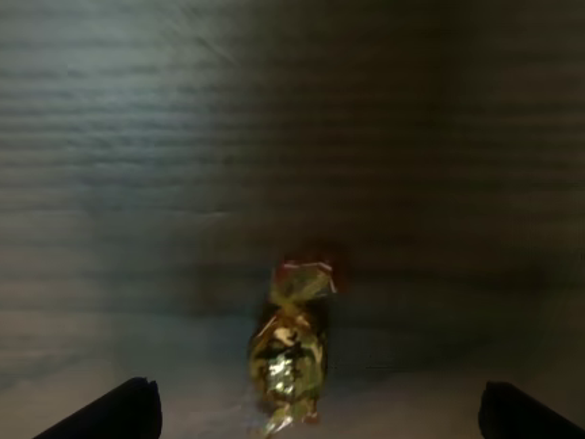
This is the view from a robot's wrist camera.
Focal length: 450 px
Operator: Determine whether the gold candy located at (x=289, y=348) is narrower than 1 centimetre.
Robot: No.
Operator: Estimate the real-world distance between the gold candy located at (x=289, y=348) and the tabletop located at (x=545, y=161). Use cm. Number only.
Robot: 7.9
